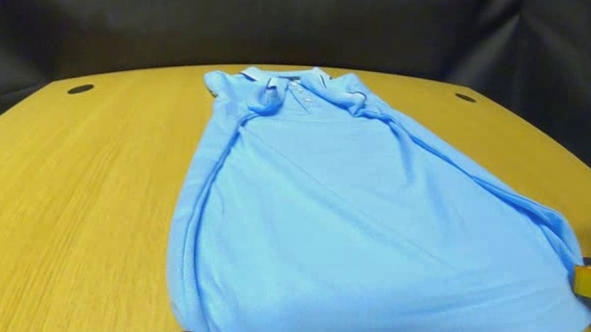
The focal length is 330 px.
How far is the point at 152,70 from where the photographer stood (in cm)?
60.5

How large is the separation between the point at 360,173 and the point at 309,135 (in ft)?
0.281

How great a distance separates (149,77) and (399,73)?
1.923 ft

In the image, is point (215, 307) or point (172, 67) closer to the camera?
point (215, 307)

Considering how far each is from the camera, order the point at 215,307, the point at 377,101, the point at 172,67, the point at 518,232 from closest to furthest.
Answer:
the point at 215,307, the point at 518,232, the point at 377,101, the point at 172,67

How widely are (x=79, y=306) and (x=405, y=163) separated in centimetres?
31.6

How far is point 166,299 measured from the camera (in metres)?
0.154

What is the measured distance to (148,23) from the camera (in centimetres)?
55.6

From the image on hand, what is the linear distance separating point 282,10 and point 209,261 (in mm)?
623

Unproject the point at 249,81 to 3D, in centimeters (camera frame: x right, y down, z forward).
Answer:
(-7.3, -16.4, 52.4)

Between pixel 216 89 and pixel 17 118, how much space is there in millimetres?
337

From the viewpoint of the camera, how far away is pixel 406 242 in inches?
8.66

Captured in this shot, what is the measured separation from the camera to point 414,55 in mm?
742

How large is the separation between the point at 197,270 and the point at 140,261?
3.8 cm

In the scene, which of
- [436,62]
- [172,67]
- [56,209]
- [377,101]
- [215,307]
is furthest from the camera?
[436,62]

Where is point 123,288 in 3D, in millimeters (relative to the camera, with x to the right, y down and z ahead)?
(-99, 79, 155)

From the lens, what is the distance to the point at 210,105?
42.4 centimetres

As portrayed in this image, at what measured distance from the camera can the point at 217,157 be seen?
281 mm

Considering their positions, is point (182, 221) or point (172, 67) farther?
point (172, 67)

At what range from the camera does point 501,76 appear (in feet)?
2.458

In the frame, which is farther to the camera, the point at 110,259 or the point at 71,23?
the point at 71,23

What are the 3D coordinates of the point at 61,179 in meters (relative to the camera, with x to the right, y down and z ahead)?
(-0.215, 0.006, 0.241)

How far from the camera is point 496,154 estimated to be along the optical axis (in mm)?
400
